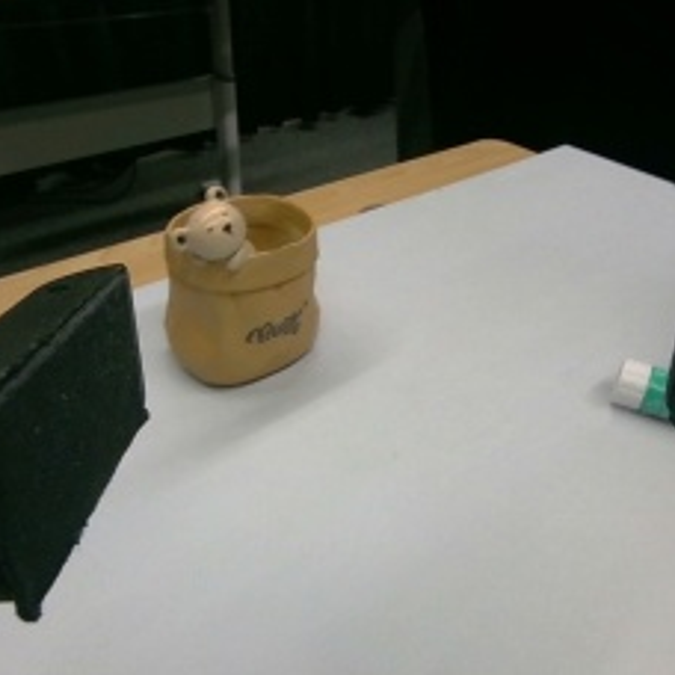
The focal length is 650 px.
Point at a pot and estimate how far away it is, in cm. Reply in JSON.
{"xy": [241, 294], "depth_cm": 31.6}
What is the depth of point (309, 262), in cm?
33.4
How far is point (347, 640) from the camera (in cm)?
23.7
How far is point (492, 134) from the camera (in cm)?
141.1
